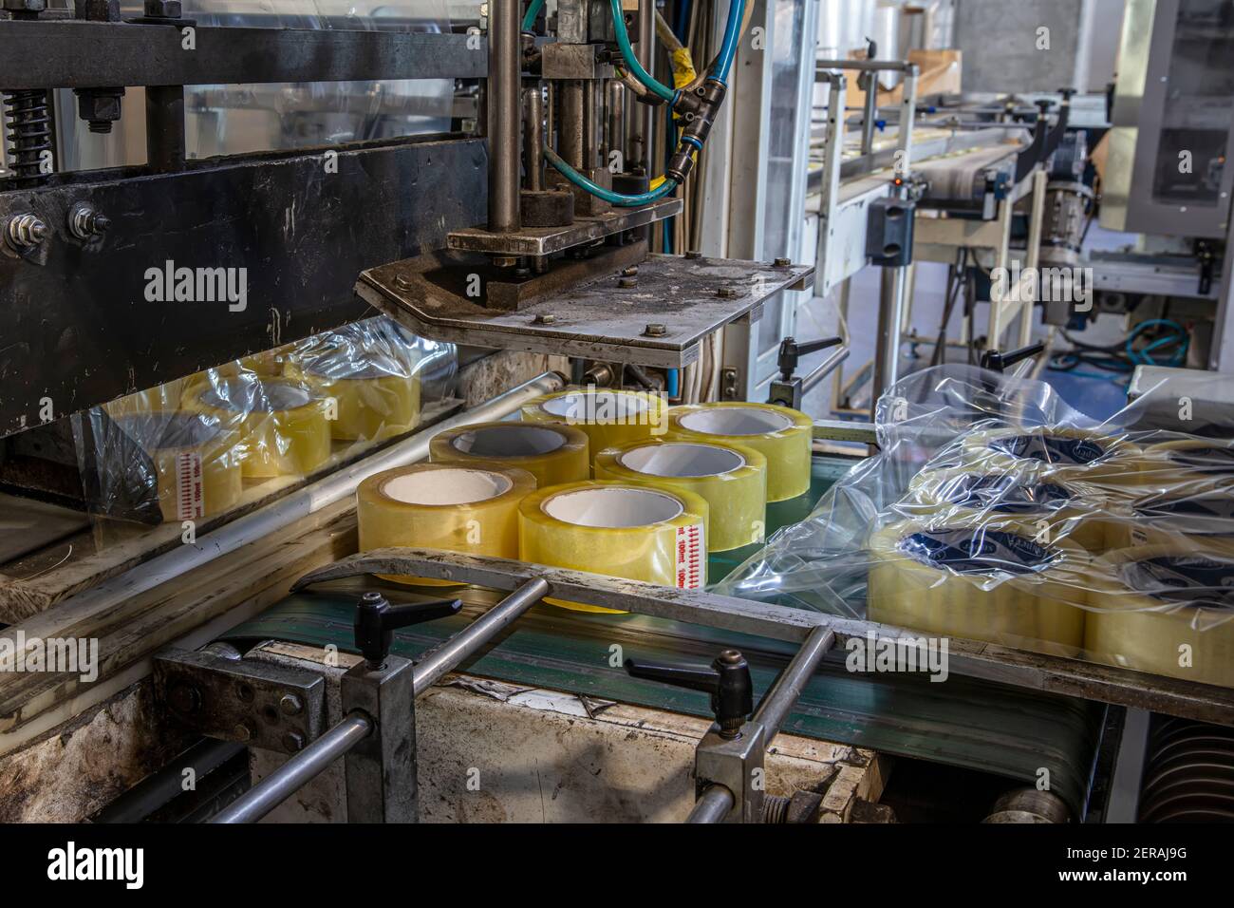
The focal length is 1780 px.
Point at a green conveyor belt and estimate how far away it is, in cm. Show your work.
Position in the image: (818, 711)
Endpoints: (233, 632), (1096, 736)
Size in the image = sqrt((1096 - 233)^2 + (736 - 632)^2) = 869 px
Physical size ≈ 40.9 cm
Distance = focal length * physical size / size in the image = 1780 * 40.9 / 869 = 83.8 cm
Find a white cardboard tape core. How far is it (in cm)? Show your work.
Position in the image: (612, 508)
Endpoints: (542, 505), (683, 509)
Size in the image = sqrt((683 - 542)^2 + (509 - 505)^2) = 141 px
Physical size ≈ 7.8 cm
Distance = focal length * physical size / size in the image = 1780 * 7.8 / 141 = 98.5 cm
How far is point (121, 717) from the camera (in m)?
0.830
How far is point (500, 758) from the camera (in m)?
0.839
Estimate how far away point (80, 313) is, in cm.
69.6
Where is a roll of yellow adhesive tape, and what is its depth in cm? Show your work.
Position in the image: (980, 584)
Endpoints: (871, 567), (1086, 599)
Size in the image = sqrt((1086 - 871)^2 + (599 - 567)^2) = 217 px
Physical size ≈ 10.5 cm
Distance = focal length * physical size / size in the image = 1780 * 10.5 / 217 = 86.1 cm
